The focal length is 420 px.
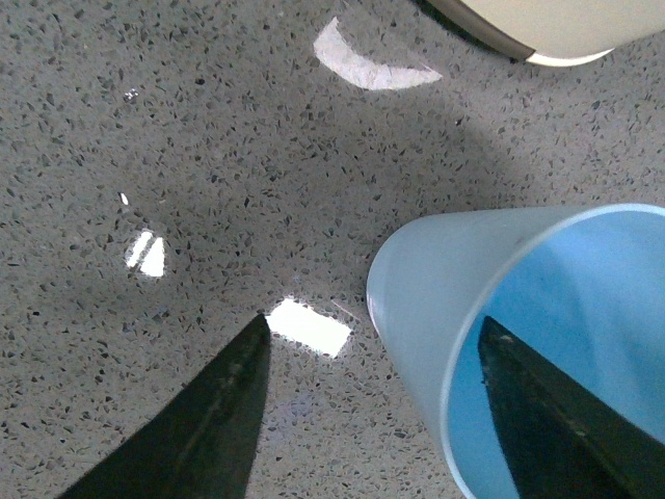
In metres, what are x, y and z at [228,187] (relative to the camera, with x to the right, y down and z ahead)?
(-0.036, -0.023, 0.142)

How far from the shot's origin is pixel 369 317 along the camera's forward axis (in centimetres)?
16.2

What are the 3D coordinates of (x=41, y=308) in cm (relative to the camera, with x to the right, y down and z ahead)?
(-9.5, 1.7, 13.4)

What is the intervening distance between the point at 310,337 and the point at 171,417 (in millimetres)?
92

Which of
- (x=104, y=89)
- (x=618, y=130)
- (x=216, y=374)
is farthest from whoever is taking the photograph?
(x=618, y=130)

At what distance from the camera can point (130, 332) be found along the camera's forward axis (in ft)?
0.464

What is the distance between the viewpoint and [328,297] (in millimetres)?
157

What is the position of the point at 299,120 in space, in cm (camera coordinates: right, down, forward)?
(-1.1, -4.7, 14.4)

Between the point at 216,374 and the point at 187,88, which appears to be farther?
the point at 187,88

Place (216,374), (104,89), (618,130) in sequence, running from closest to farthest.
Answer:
(216,374)
(104,89)
(618,130)

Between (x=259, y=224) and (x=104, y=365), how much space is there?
0.235 feet

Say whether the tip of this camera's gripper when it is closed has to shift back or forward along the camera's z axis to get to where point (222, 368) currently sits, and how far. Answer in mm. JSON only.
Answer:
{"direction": "back", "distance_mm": 23}

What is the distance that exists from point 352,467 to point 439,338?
11.3 centimetres

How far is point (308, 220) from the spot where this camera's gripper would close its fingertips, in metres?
0.061

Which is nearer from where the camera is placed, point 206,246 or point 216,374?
point 216,374

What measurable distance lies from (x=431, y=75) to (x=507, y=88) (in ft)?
0.108

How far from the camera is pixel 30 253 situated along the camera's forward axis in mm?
130

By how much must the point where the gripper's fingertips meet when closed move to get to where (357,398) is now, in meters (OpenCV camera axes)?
(0.000, 0.039, 0.065)

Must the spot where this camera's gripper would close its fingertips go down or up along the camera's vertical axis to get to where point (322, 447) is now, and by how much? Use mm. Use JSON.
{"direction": "down", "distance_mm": 59}

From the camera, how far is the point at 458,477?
81 millimetres

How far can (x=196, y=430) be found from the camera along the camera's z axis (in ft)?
0.210

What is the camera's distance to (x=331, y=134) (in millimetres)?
148

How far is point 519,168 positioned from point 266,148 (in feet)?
0.335

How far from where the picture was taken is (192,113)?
136 millimetres

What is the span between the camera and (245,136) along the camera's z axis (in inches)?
5.54

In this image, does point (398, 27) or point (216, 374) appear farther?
point (398, 27)
